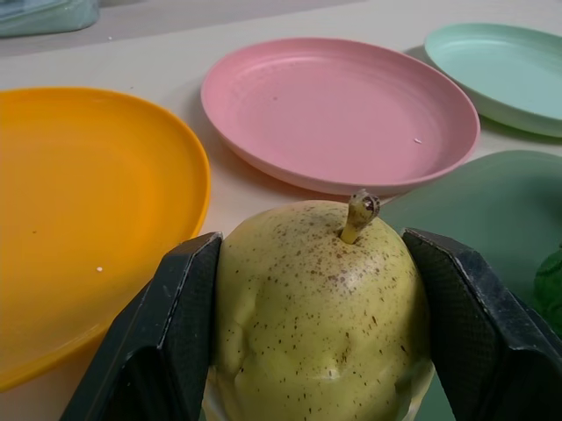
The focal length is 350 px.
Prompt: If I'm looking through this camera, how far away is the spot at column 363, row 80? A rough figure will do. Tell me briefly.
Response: The spot at column 363, row 80 sits about 30 cm away.

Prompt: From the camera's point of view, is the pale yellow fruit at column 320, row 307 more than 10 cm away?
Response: No.

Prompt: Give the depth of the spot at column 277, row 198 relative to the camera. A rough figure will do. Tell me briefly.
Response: Somewhere near 21 cm.

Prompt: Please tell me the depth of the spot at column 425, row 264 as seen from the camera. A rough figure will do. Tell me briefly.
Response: The depth is 9 cm.

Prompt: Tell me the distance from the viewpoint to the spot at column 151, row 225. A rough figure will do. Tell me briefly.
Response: Estimated at 18 cm.

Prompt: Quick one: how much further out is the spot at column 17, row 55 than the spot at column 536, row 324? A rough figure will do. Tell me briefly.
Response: Estimated 25 cm.

